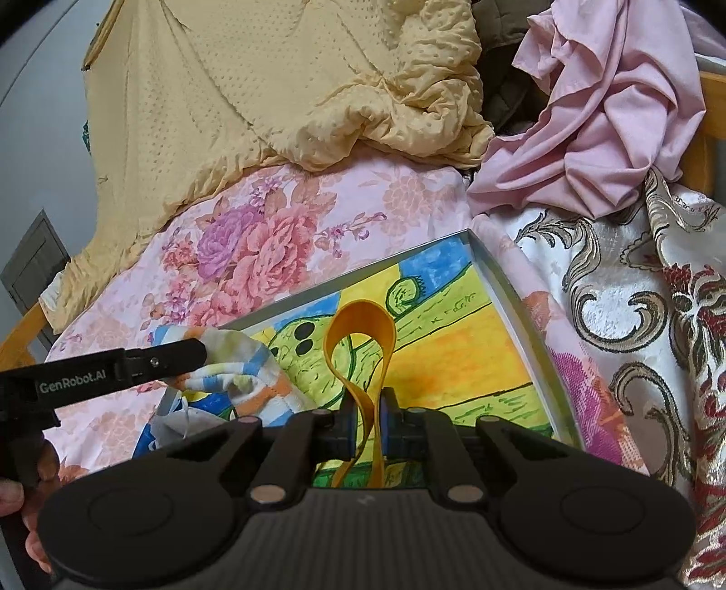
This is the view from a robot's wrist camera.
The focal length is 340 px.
<question>How far are the tray at (509, 293) and pixel (108, 201) from each other, in metres? Digits only.</question>
<answer>1.088</answer>
<question>How far are pixel (307, 364) and pixel (324, 246) from each other, in metres? Digits only.</question>
<answer>0.192</answer>
<question>How far are pixel (594, 117) and pixel (304, 423) from each other, in metres? Digits only.</question>
<answer>0.309</answer>
<question>How far are pixel (454, 465) and pixel (240, 179) from each other, in metres? Digits only.</question>
<answer>0.610</answer>
